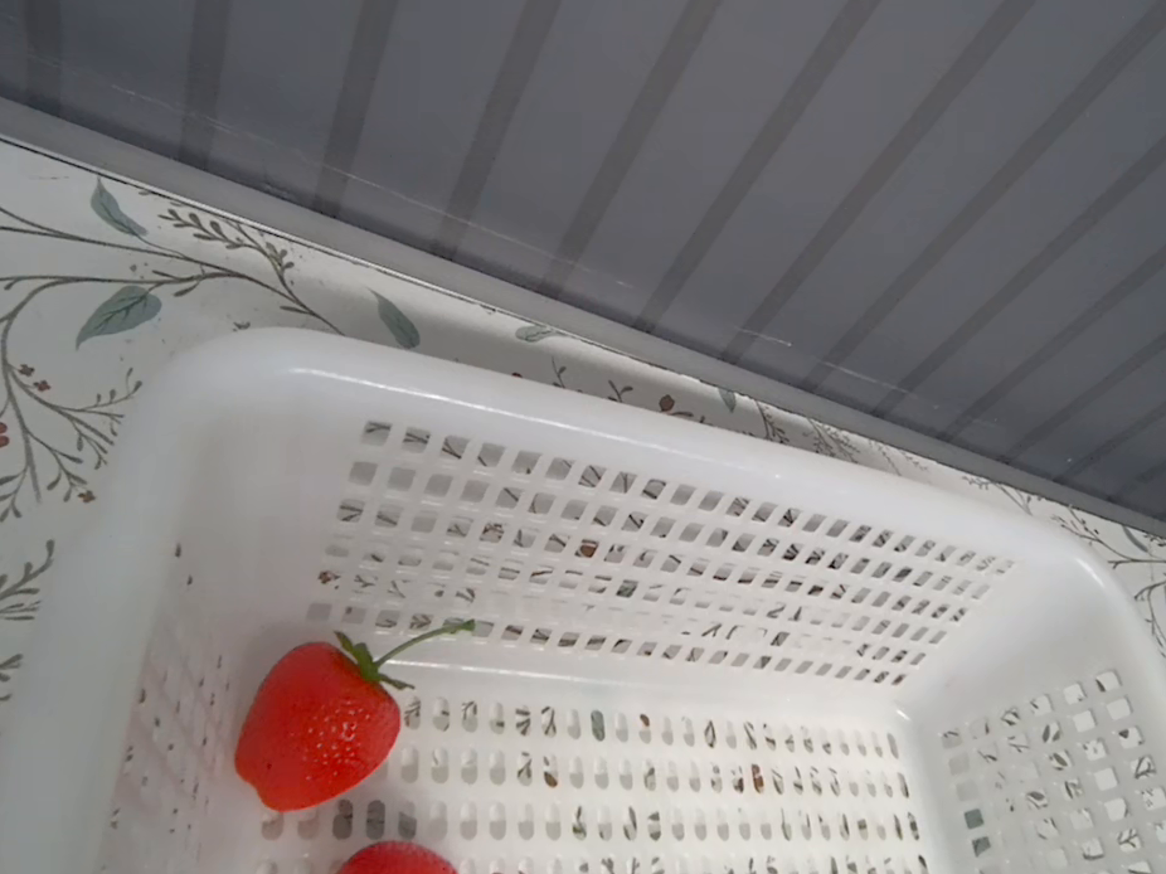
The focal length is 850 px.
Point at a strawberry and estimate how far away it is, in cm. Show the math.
Pixel: (322, 724)
Edges: (284, 655), (397, 732)
Size in the image = √((397 - 284)² + (732 - 655)²) = 137 px
Real size ≈ 3.8 cm
Depth = focal length · real size / size in the image = 850 · 3.8 / 137 = 23.6 cm
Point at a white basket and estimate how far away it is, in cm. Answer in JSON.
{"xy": [801, 713], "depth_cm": 35.7}
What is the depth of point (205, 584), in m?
0.206
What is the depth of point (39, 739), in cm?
14.4
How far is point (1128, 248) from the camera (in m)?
0.444
